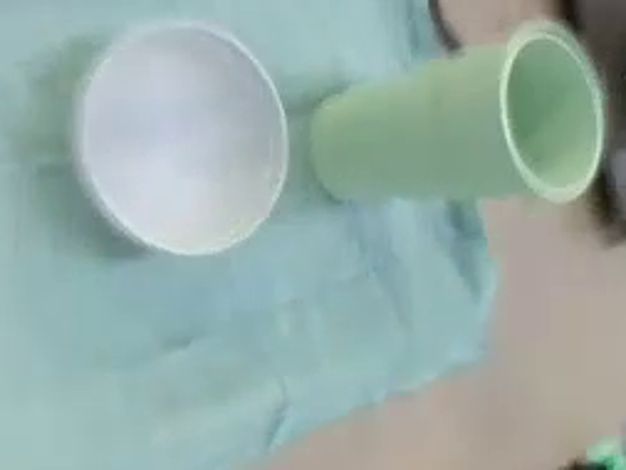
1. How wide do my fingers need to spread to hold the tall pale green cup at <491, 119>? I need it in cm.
The breadth of the tall pale green cup at <491, 119> is about 7.9 cm.
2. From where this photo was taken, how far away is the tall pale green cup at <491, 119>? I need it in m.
Looking through the camera, the tall pale green cup at <491, 119> is about 0.443 m away.
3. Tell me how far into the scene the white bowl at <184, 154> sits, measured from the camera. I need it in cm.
The white bowl at <184, 154> appears at a camera distance of 48.2 cm.
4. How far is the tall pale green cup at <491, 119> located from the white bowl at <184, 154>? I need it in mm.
The Euclidean distance from the tall pale green cup at <491, 119> to the white bowl at <184, 154> measures 170 mm.
